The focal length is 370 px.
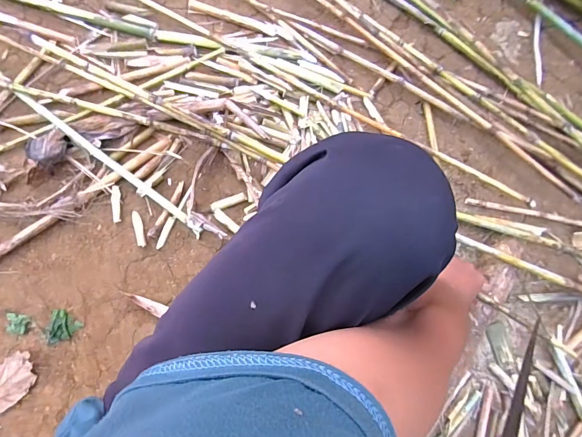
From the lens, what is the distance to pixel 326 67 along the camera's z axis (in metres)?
0.74

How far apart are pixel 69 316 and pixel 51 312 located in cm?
3.1

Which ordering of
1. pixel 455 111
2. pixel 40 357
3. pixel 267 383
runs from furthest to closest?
pixel 455 111, pixel 40 357, pixel 267 383

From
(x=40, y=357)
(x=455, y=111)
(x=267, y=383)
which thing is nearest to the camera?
(x=267, y=383)

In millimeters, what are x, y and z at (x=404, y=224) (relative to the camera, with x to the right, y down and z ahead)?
(60, 3, 193)

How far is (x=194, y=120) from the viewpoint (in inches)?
25.66

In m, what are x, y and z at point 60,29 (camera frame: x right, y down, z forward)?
(-0.458, -0.376, 0.743)

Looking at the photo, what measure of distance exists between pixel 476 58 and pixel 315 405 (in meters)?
0.80

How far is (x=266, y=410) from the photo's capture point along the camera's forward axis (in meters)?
0.13

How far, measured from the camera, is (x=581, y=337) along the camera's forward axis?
68.3 cm

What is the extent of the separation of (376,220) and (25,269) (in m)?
0.71

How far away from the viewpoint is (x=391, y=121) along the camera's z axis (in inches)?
28.96

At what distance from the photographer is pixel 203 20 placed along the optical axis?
75.0 centimetres

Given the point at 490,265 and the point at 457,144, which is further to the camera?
the point at 457,144

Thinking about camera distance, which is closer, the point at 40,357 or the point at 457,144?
the point at 40,357

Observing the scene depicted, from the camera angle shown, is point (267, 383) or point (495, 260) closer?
point (267, 383)

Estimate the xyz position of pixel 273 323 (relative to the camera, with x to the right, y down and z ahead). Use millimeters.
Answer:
(-10, 62, 219)

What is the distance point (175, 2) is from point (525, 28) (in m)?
0.74

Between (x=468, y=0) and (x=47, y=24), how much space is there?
2.854ft

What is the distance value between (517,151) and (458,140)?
4.23 inches

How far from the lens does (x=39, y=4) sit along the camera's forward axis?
742 mm

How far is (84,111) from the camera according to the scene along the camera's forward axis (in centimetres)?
70.4

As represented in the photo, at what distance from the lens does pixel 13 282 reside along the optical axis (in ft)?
2.18
